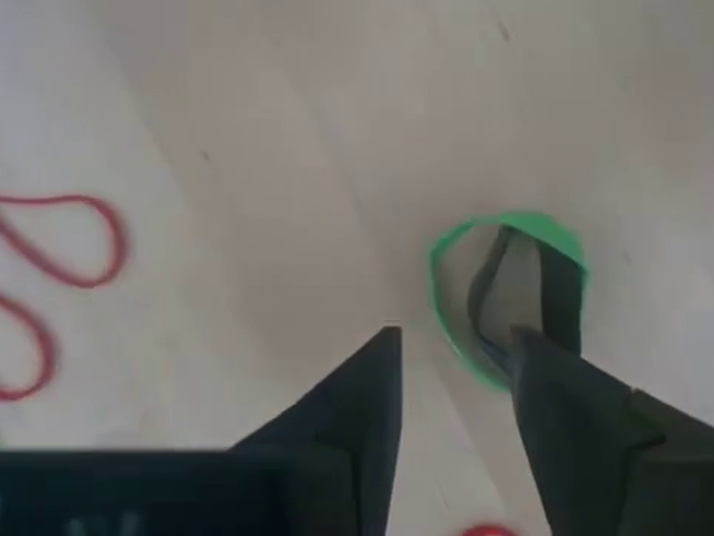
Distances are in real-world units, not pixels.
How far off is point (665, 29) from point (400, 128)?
0.281 feet

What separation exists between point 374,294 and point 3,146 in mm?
131

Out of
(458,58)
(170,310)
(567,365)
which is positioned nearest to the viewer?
(567,365)

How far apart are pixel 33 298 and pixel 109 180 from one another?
0.161 ft

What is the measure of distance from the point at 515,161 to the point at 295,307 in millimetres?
85

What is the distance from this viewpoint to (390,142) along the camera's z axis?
152 millimetres

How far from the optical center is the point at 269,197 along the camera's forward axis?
159 mm

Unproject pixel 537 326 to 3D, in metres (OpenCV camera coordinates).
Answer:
(0.059, 0.019, 0.153)

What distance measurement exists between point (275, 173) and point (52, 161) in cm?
7.4

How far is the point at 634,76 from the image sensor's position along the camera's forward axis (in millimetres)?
140

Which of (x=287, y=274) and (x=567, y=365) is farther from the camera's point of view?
(x=287, y=274)

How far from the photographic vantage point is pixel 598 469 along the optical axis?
0.059 metres

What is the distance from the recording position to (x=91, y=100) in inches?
6.40

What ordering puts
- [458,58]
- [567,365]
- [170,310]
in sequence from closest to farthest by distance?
[567,365] → [458,58] → [170,310]

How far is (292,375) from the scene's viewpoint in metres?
0.166

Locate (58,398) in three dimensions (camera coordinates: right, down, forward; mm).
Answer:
(-103, 45, 178)

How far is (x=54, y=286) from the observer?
17.2 centimetres

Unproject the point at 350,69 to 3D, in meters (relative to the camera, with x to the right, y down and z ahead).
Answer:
(-0.002, -0.062, 0.151)

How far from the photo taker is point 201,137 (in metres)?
0.160

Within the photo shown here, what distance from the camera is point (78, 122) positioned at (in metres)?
0.164

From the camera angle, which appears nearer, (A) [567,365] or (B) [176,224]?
(A) [567,365]

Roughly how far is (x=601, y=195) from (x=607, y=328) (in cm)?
4.3
